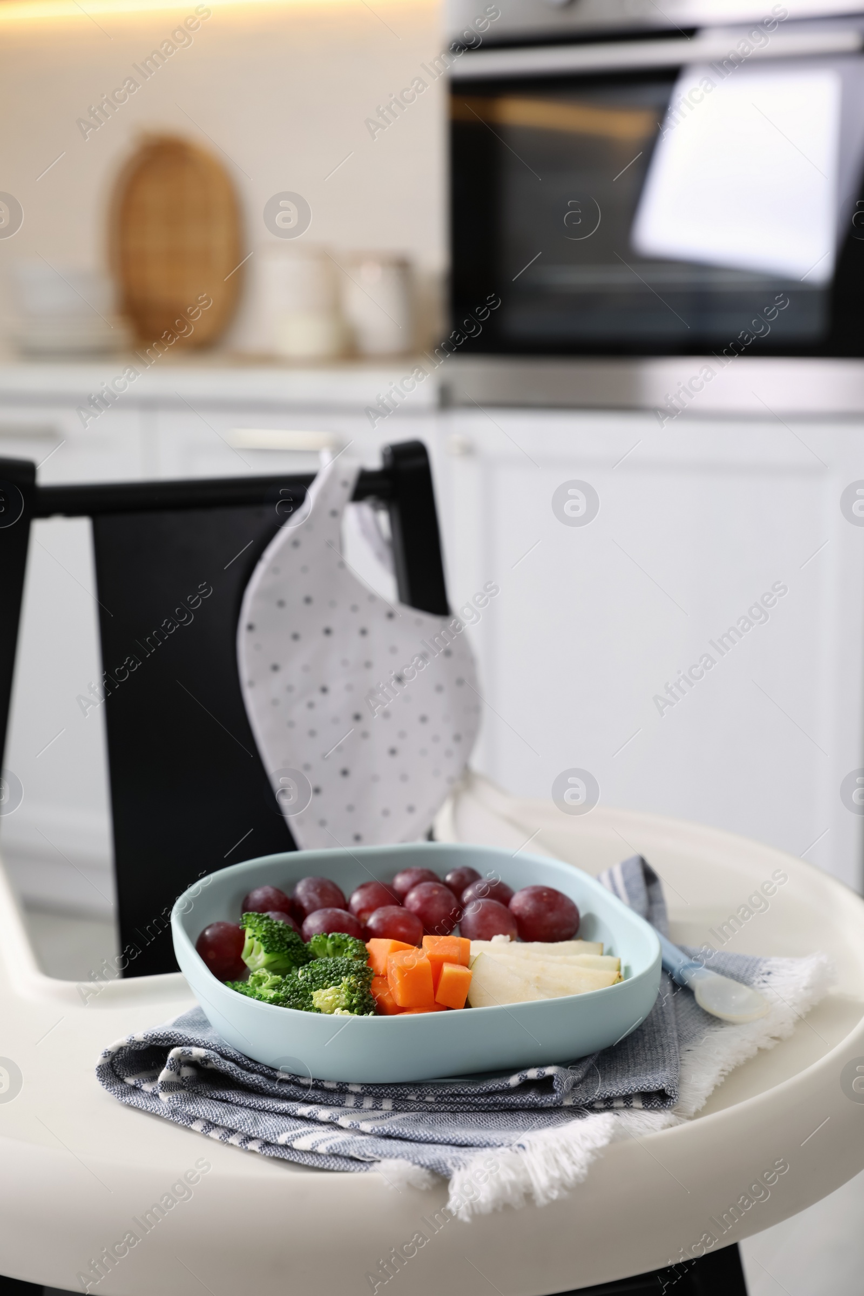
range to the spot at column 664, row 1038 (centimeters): 80.4
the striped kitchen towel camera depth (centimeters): 76.0
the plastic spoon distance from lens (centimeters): 84.0
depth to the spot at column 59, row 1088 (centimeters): 80.0
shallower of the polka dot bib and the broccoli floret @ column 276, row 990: broccoli floret
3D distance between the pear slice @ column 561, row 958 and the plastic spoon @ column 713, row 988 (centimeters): 7.8
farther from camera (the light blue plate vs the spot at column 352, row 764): spot at column 352, row 764
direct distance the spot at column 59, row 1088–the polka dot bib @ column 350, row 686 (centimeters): 39.9
